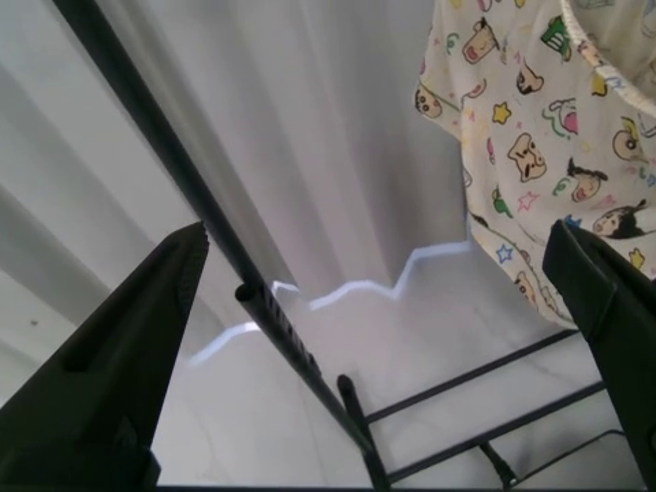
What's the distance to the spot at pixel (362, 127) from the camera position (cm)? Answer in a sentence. From where the picture was taken, the spot at pixel (362, 127) is about 93.4 centimeters away.
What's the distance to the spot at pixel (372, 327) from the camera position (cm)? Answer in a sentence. From where the picture was taken, the spot at pixel (372, 327) is about 122.5 centimeters away.
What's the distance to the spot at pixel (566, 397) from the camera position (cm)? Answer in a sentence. From where the picture was taken, the spot at pixel (566, 397) is about 101.2 centimeters away.
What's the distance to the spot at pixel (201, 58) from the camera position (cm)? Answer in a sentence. From where the picture was taken, the spot at pixel (201, 58) is about 78.8 centimeters away.
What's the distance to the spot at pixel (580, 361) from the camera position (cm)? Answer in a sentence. From where the picture was taken, the spot at pixel (580, 361) is about 105.5 centimeters away.
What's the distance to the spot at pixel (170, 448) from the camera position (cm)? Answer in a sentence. From where the picture was taken, the spot at pixel (170, 448) is about 113.5 centimeters away.
